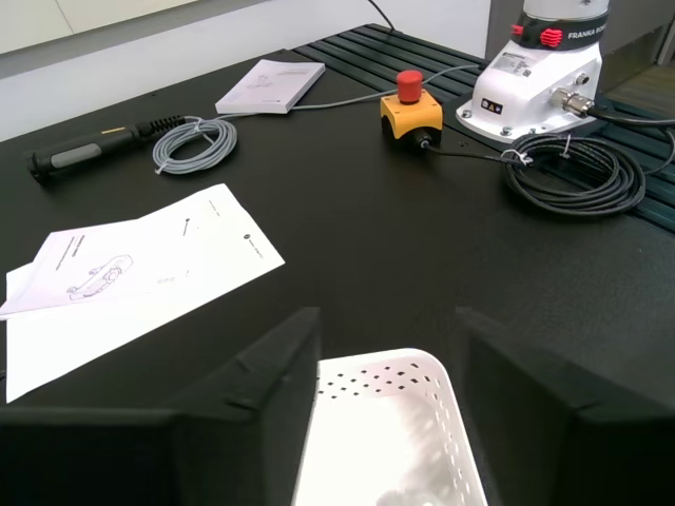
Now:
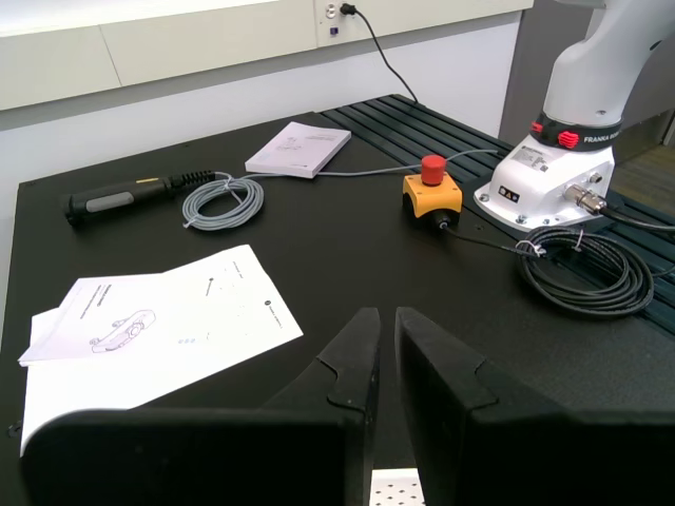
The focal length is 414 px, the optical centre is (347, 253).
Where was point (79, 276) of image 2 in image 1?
[51, 230]
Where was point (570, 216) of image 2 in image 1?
[557, 124]
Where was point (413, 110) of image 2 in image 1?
[391, 38]
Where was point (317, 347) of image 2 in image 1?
[299, 274]
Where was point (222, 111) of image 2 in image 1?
[187, 55]
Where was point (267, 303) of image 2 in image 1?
[246, 236]
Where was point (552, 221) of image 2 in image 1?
[538, 130]
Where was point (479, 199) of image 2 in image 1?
[461, 116]
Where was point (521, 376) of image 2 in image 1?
[510, 281]
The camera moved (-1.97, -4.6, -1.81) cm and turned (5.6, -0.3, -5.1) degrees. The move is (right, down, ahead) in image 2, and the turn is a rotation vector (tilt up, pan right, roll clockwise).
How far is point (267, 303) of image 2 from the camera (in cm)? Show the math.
Same point in image 1: (246, 236)
Lens distortion: small
With the camera's turn undone = (246, 236) rotated by (-5.6, 0.3, 5.1) degrees = (248, 268)
Shift in y = 268 - 303 = -35 px
Pixels from centre = 268 - 253 = 15 px
Depth = (focal length * move down - pixels from centre * move ahead) / shift = (414 * (-4.6) - 15 * (-1.81)) / (-35) = (-1904.4 - (-27.15)) / (-35) = -1877.25 / (-35) = 53.6 cm
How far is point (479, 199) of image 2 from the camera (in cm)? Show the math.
Same point in image 1: (461, 116)
Lens distortion: small
With the camera's turn undone = (461, 116) rotated by (-5.6, 0.3, 5.1) degrees = (470, 170)
Shift in y = 170 - 199 = -29 px
Pixels from centre = 170 - 253 = -83 px
Depth = (focal length * move down - pixels from centre * move ahead) / shift = (414 * (-4.6) - (-83) * (-1.81)) / (-29) = (-1904.4 - 150.23) / (-29) = -2054.63 / (-29) = 70.8 cm
